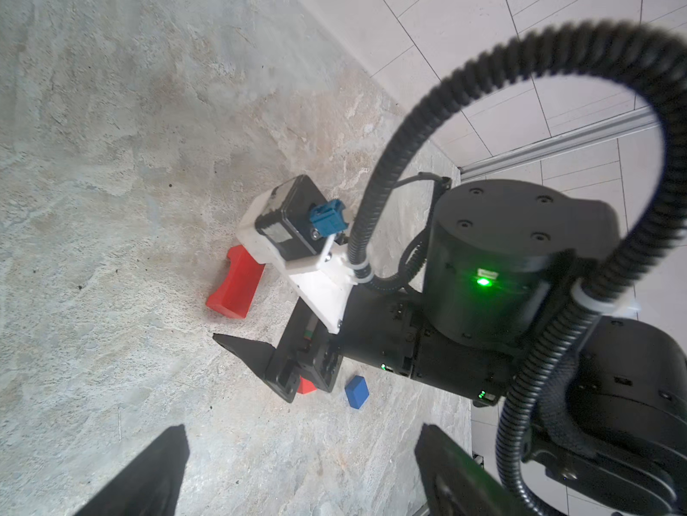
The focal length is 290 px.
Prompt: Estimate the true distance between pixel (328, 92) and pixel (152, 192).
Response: Around 308 mm

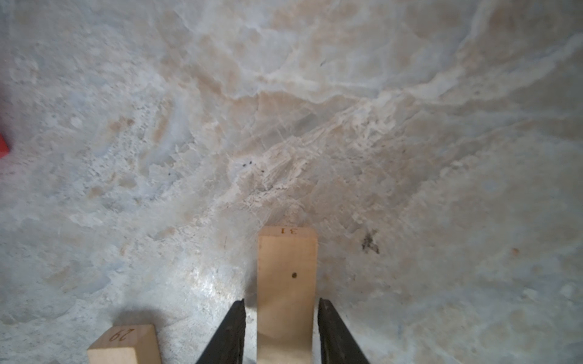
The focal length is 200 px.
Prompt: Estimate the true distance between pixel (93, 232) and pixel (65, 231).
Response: Around 15 mm

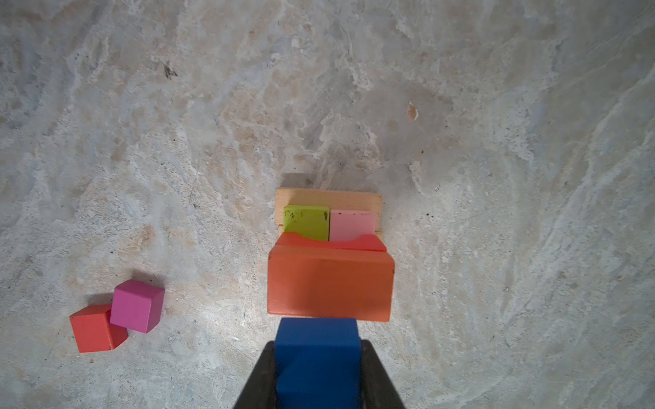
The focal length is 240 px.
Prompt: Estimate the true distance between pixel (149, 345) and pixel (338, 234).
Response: Around 191 mm

